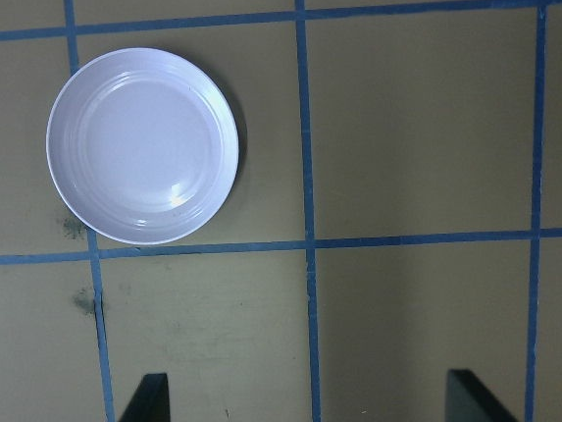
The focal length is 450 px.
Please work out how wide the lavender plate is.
20 cm

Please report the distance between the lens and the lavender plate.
48 cm

